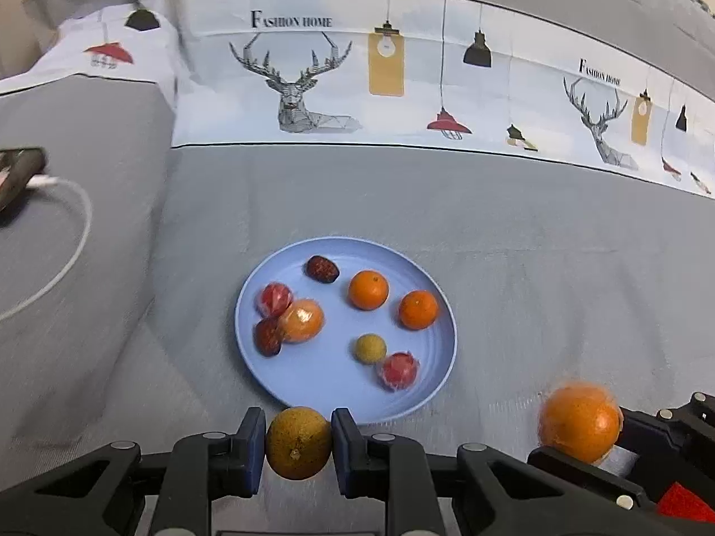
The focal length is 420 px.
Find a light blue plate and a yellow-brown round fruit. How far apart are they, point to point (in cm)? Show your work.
Light blue plate: pixel (442, 351), depth ≈ 36.1 cm
Yellow-brown round fruit: pixel (297, 442), depth ≈ 12.7 cm
Difference across the image ≈ 12.8 cm
Depth difference = 36.1 − 12.7 = 23.4 cm
Distance = √(difference across the image² + depth difference²) = √(12.8² + 23.4²) = 26.7 cm
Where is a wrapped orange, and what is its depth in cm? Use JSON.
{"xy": [579, 420], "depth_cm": 13.5}
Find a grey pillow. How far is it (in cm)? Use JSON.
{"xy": [64, 343], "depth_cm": 23.1}
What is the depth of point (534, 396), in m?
0.35
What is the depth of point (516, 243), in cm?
46.8
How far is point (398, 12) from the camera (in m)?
0.53
